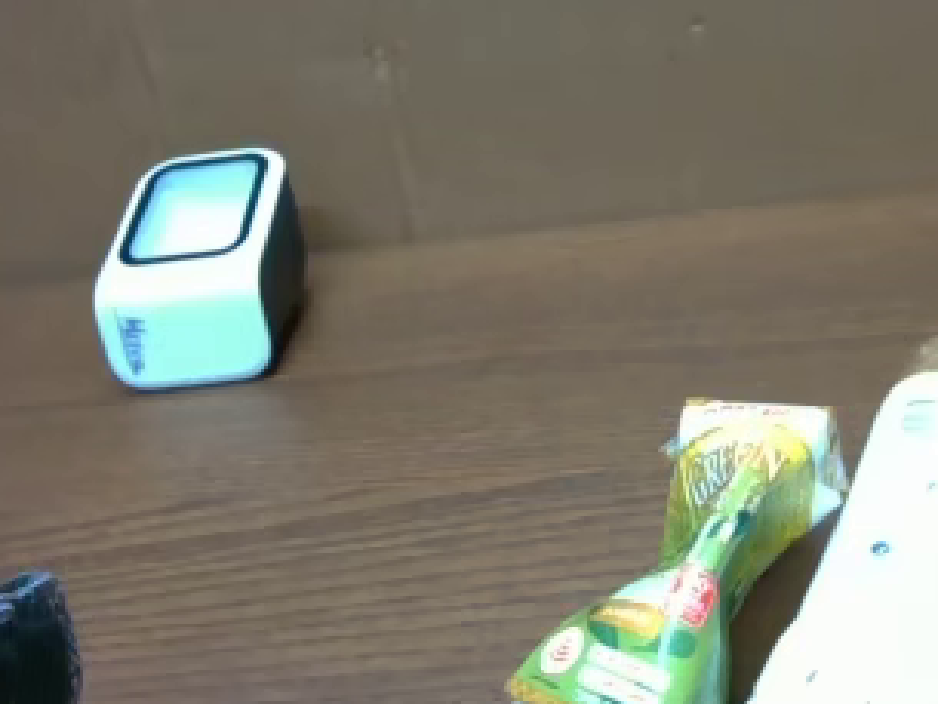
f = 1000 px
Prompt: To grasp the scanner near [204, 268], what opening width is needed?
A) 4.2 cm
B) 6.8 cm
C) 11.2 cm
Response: C)

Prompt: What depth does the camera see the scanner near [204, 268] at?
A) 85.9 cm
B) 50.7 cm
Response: B)

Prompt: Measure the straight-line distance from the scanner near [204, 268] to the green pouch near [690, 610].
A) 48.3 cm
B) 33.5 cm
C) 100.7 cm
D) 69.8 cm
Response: B)

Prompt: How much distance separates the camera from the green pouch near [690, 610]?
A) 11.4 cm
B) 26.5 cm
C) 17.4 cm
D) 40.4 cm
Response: B)

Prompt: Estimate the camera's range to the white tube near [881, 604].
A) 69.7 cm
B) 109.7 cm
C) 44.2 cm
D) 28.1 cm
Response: D)

